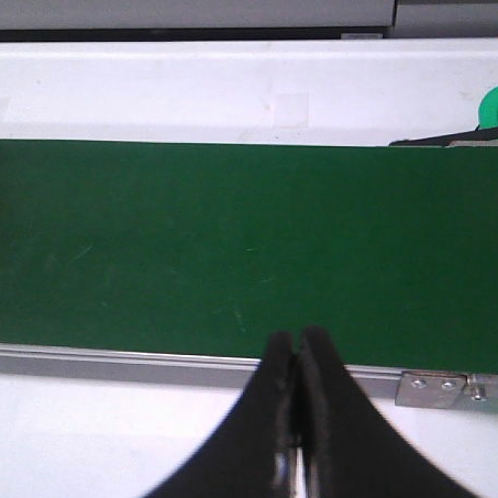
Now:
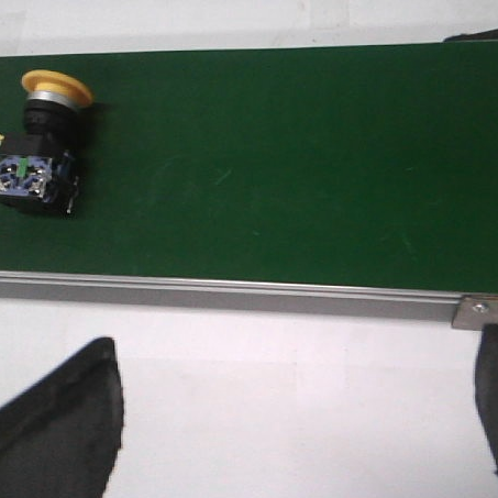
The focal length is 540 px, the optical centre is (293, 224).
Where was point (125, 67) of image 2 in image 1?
[102, 153]
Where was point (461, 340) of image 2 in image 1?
[406, 417]
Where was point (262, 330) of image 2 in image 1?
[215, 406]
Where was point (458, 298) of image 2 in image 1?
[398, 374]
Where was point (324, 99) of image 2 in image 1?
[283, 189]
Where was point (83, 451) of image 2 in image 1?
on the gripper
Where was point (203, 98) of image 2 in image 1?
[173, 183]
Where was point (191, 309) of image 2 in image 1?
[147, 384]
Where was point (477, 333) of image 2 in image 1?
[419, 410]
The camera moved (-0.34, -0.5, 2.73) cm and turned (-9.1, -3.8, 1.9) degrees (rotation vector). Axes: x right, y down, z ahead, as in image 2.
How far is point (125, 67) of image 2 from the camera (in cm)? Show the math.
Same point in image 1: (102, 153)
Lens distortion: small
Corrected for the turn = (102, 153) rotated by (9.1, 3.8, -1.9) degrees = (132, 72)
Parallax in x = 132 - 125 = 7 px, too small to triangulate
Depth by eye ~ 34.4 cm
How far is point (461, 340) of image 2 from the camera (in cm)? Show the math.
Same point in image 1: (406, 417)
Lens distortion: small
Corrected for the turn = (406, 417) rotated by (9.1, 3.8, -1.9) degrees = (443, 323)
Parallax in x = 443 - 461 = -18 px
Pixels from centre = 443 - 293 = 150 px
Depth = (focal length * move right - pixels from centre * move ahead) / parallax = (540 * (-0.34) - 150 * 2.73) / (-18) = (-183.6 - 409.5) / (-18) = -593.1 / (-18) = 33.0 cm
